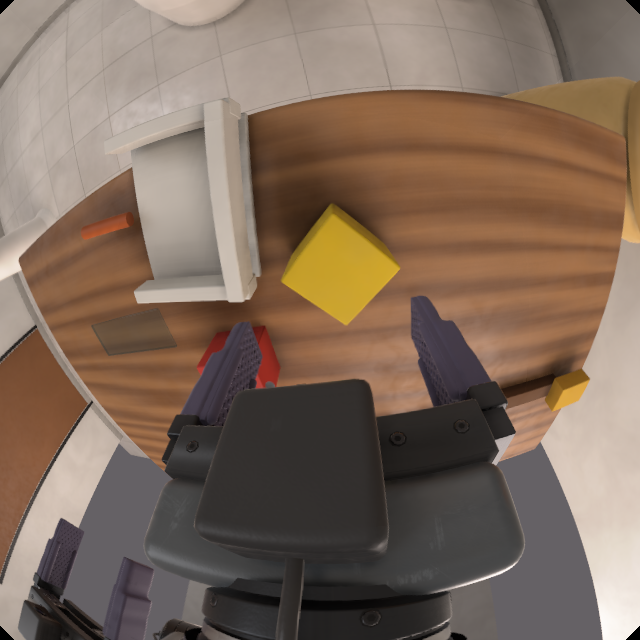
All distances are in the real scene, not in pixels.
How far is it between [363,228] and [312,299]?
3.09 inches

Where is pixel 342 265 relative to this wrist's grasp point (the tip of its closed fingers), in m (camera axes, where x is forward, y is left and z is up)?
(0.031, -0.009, 0.045)

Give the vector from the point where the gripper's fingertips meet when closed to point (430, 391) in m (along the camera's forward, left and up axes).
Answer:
(-0.044, -0.044, -0.028)

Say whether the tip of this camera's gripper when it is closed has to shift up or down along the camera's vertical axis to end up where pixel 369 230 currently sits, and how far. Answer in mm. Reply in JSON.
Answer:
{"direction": "up", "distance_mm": 89}

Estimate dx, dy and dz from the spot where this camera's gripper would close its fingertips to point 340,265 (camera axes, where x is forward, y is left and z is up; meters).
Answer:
(0.031, -0.008, 0.045)

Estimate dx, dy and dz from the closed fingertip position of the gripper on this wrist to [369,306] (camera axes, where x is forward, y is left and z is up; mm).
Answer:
(121, -46, 20)

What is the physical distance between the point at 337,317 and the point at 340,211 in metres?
0.087

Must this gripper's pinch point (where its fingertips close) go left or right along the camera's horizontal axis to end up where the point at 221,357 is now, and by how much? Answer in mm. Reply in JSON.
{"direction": "left", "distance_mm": 56}

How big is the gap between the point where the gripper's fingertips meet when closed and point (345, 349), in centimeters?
15.7

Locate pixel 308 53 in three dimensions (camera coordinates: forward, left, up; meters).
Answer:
(0.630, 0.042, 0.980)

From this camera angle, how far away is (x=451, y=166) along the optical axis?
0.198 metres

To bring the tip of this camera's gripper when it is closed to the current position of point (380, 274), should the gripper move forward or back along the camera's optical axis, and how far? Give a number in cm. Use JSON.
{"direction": "forward", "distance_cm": 3.3}

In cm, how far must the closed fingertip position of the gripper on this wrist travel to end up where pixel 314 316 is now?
13.1

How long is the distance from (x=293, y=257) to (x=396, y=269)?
0.277ft

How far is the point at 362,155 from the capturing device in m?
0.200

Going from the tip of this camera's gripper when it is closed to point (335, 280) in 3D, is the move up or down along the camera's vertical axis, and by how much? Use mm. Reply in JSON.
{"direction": "up", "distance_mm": 35}

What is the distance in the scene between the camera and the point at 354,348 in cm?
30.9

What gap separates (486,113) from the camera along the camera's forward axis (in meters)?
0.163

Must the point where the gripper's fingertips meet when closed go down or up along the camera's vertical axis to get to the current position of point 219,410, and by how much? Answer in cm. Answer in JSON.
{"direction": "down", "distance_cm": 3.2}

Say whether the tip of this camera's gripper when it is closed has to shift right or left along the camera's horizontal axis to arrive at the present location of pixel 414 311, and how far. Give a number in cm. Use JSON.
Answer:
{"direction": "right", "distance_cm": 4.5}
